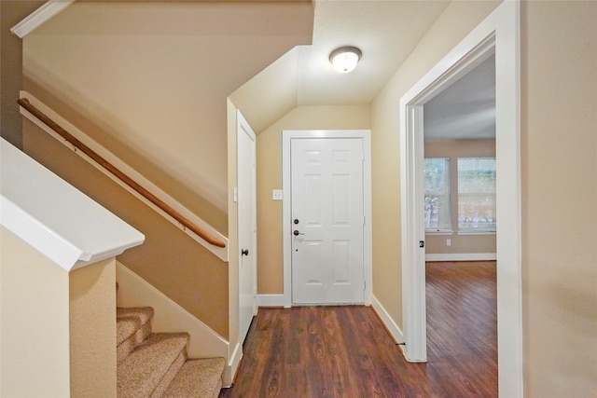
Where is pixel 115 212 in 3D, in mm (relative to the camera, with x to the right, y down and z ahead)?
(-1231, 94, 1681)

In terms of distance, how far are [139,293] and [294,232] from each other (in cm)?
156

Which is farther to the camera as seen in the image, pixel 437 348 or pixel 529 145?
pixel 437 348

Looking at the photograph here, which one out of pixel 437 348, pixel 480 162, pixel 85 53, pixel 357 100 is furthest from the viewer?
pixel 480 162

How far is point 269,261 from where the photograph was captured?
2846 mm

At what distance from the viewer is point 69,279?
0.51 meters

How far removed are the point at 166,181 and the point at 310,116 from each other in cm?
174

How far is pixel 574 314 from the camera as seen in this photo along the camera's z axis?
0.79 metres

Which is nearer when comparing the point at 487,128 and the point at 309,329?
the point at 309,329

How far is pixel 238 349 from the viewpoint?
1.89 metres

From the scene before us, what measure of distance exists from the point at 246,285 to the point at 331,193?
1339mm

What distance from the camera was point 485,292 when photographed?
327cm

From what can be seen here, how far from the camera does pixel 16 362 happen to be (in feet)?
1.63

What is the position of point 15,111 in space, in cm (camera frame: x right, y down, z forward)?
(-202, -62, 178)

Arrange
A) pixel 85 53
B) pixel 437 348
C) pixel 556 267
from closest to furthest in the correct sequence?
pixel 556 267 < pixel 85 53 < pixel 437 348

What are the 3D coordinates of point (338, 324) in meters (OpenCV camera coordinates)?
(0.39, 1.22, 2.43)

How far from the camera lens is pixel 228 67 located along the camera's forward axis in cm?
168

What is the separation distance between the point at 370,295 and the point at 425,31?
8.12ft

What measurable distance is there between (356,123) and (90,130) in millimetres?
2405

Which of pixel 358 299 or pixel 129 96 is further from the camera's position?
pixel 358 299

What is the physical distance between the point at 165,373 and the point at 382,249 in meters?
2.00

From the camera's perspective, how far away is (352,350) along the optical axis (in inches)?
79.8

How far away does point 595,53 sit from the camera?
2.34ft
